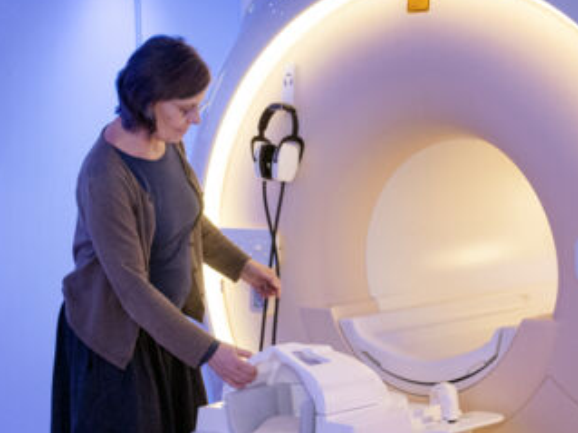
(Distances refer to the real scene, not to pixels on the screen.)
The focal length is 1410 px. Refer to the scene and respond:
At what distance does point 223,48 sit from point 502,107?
10.2ft

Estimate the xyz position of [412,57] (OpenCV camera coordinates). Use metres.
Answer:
(0.28, -0.36, 3.22)

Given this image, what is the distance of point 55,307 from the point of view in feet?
17.6

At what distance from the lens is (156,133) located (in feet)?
9.46

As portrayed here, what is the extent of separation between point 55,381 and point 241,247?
26.5 inches

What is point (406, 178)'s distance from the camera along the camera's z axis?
142 inches

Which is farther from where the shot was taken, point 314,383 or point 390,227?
point 390,227

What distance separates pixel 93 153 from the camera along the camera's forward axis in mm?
2851

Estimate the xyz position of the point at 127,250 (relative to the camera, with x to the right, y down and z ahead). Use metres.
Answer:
(-0.32, 0.07, 2.80)

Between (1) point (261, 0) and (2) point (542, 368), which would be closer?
(2) point (542, 368)

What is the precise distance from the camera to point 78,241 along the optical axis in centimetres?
292

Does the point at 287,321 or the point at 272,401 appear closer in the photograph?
the point at 272,401

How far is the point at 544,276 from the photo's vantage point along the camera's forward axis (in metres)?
3.83

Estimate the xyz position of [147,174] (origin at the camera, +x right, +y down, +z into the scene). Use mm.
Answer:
(-288, -85, 2891)

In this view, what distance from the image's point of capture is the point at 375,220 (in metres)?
3.53

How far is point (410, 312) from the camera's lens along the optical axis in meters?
3.49

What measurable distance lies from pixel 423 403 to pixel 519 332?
0.31 m

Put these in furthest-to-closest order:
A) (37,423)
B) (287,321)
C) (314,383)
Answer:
(37,423) → (287,321) → (314,383)

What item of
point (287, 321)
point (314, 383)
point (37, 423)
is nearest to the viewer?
point (314, 383)

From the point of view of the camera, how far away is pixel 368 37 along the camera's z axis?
3.31 m

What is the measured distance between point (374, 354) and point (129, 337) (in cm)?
68

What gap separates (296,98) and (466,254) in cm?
64

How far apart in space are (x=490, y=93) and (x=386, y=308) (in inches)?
27.2
